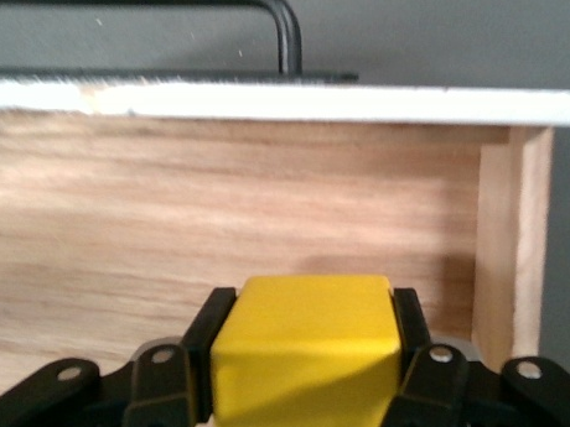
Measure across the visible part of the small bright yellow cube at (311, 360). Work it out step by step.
Physical span ≈ 4.7 cm
Edges: (212, 360), (399, 360)
Span in pixels = 399 - 212 = 187 px
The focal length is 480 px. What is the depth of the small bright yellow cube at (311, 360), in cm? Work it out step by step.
Distance = focal length · physical span / span in pixels = 480 · 4.7 / 187 = 12.1 cm
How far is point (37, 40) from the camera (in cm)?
30.7
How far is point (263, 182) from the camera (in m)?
0.22
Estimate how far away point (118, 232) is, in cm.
22.1
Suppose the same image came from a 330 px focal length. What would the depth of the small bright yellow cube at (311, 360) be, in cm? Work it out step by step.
Distance = focal length · physical span / span in pixels = 330 · 4.7 / 187 = 8.3 cm
